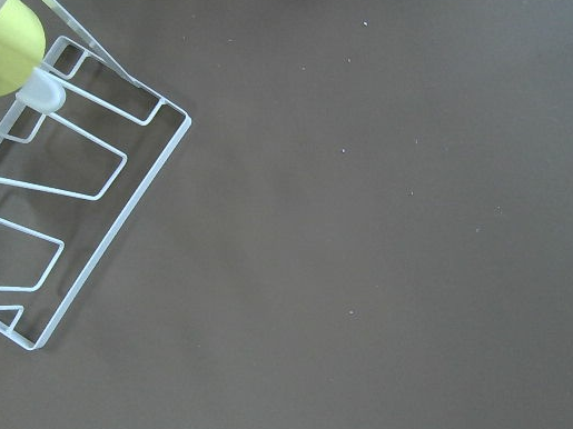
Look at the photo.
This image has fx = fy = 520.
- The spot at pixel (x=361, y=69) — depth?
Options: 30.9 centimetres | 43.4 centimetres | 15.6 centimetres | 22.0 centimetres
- 43.4 centimetres
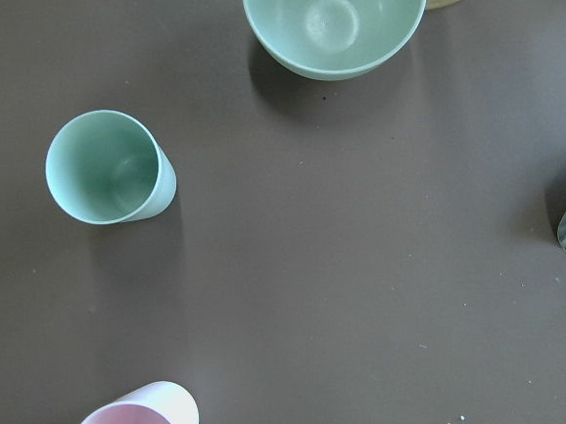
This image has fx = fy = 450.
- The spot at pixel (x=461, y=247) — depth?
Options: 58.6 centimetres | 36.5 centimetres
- 36.5 centimetres
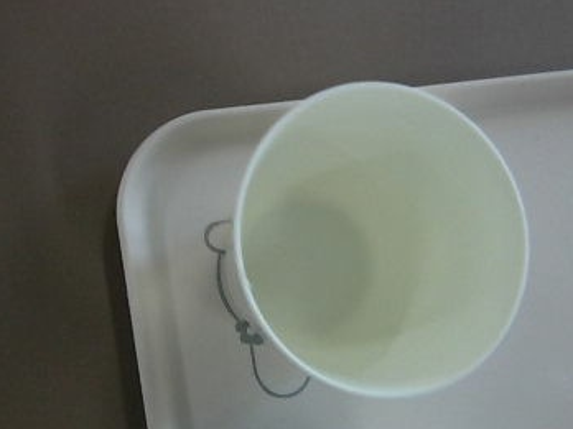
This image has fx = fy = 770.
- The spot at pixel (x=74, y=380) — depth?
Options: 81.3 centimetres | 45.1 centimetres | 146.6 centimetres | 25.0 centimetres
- 25.0 centimetres
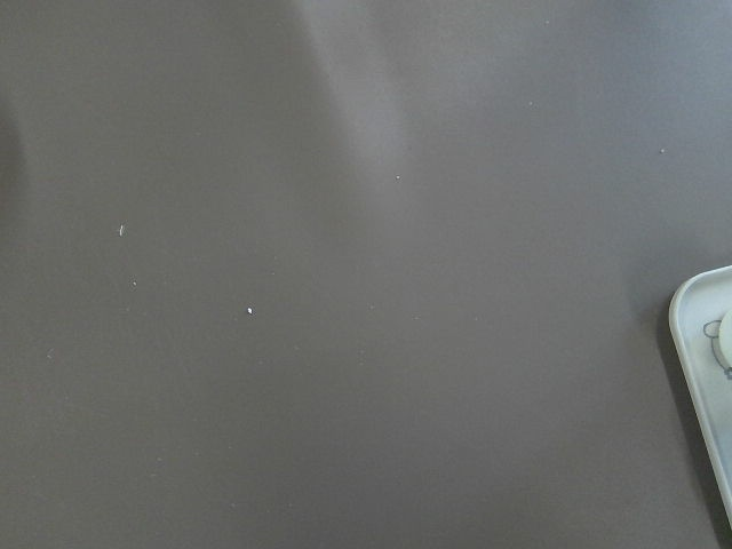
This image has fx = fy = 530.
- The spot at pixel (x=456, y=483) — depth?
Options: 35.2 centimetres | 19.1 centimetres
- 35.2 centimetres
